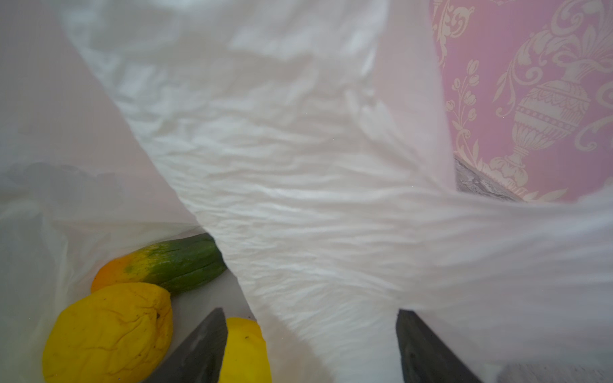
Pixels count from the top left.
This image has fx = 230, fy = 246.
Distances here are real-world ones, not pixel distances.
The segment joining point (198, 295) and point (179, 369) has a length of 7.4 in.
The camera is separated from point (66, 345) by 5.9 in.
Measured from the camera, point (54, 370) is 5.7 in away.
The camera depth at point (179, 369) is 2.5 in.
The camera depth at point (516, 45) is 14.5 in.
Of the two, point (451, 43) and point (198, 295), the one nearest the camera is point (198, 295).
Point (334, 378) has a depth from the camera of 5.0 in.
